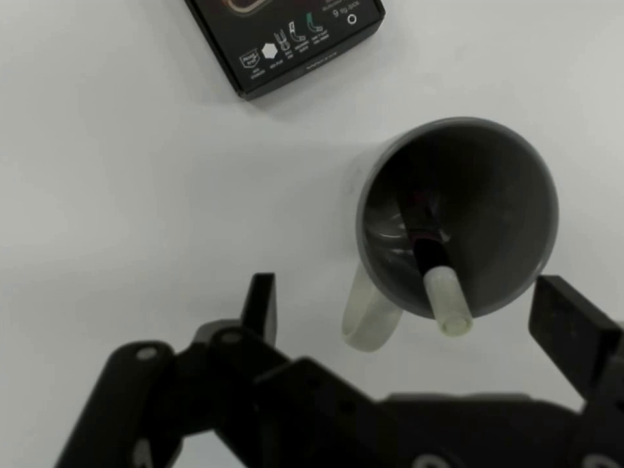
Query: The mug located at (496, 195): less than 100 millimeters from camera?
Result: no
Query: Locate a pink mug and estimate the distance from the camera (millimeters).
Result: no pink mug in this image
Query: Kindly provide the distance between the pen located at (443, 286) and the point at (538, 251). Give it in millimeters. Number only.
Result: 40
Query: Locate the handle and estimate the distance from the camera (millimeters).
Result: (369, 319), 225 millimeters
